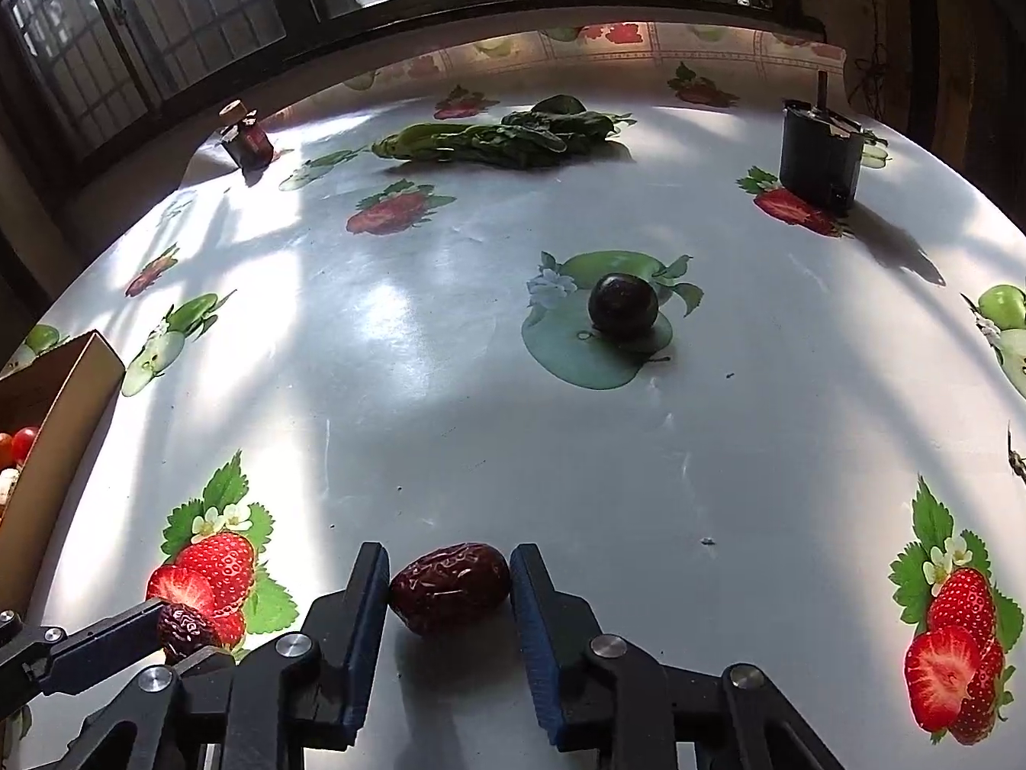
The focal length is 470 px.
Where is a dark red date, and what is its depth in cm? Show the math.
Location: (449, 587)
Endpoints: (437, 549), (461, 625)
Apparent span = sqrt((461 - 437)**2 + (625 - 549)**2) = 80 px
Physical span ~ 2.0 cm
Distance from the camera = focal length * physical span / apparent span = 470 * 2.0 / 80 = 11.8 cm
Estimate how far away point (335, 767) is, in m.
0.103
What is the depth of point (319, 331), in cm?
21.9
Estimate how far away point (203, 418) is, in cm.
20.6
